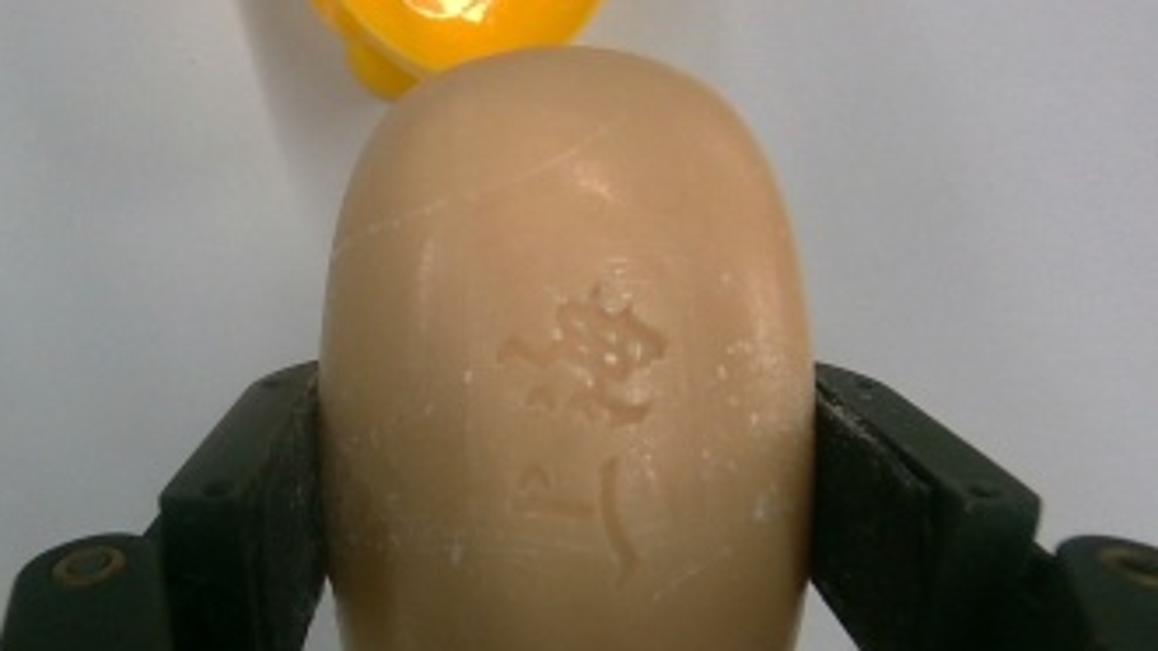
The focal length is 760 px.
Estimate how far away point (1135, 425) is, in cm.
21.2
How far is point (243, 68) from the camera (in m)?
0.188
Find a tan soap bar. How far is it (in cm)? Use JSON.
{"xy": [568, 369], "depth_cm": 6.9}
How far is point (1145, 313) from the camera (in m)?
0.215
